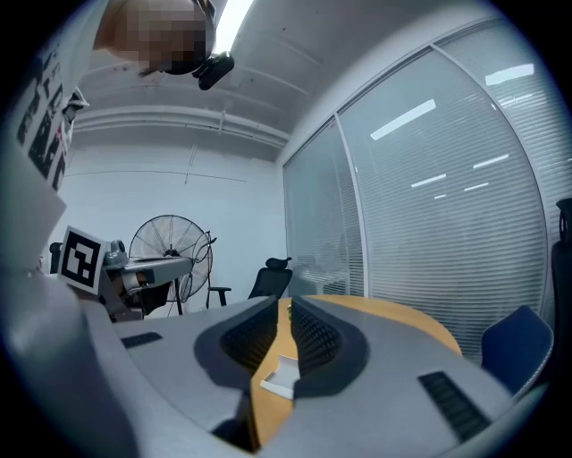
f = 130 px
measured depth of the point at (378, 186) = 79 cm
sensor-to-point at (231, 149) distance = 193 cm
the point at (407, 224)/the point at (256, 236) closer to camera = the point at (407, 224)
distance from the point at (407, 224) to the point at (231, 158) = 230 cm
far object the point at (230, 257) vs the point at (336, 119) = the point at (230, 257)
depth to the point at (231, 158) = 190 cm
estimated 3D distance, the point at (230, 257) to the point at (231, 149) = 169 cm
